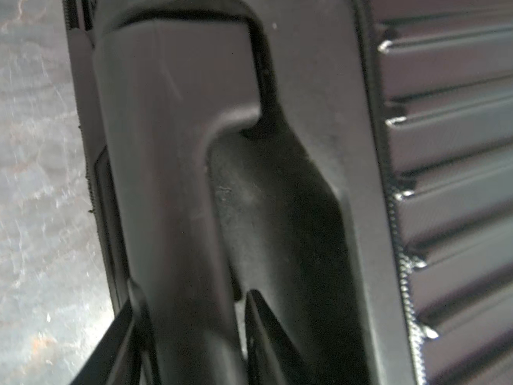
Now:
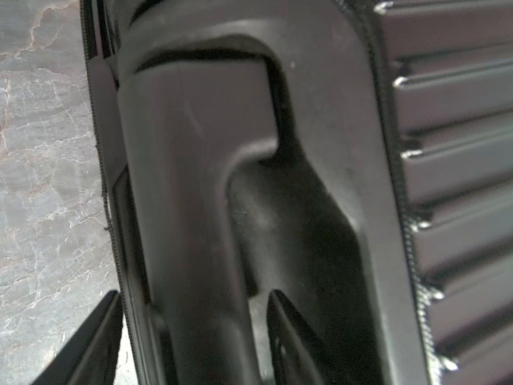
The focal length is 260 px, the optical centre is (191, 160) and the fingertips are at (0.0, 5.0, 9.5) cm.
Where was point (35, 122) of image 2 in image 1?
[22, 98]
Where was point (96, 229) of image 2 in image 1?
[84, 209]
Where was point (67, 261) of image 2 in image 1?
[53, 241]
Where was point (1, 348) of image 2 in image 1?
out of view
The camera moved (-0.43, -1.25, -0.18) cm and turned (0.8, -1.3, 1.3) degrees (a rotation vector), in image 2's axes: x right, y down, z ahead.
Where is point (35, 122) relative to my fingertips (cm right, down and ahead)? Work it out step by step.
In image 1: (22, 98)
Lens distortion: small, but non-square pixels can throw off triangulation
Depth ~ 23.0 cm
Right of the camera ~ -13.8 cm
Down from the camera ~ -3.2 cm
From the fingertips = (right, down, depth) - fingertips = (-13.8, -3.2, 23.0) - (0.0, 5.0, 9.5) = (-13.8, -8.2, 13.5) cm
Is that point where the fingertips would close? no
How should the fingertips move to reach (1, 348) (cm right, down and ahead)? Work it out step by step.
In image 1: out of view, so can't triangulate
Depth ~ 22.2 cm
Right of the camera ~ -16.3 cm
Down from the camera ~ 15.0 cm
From the fingertips = (right, down, depth) - fingertips = (-16.3, 15.0, 22.2) - (0.0, 5.0, 9.5) = (-16.3, 10.0, 12.7) cm
Is that point where the fingertips would close? no
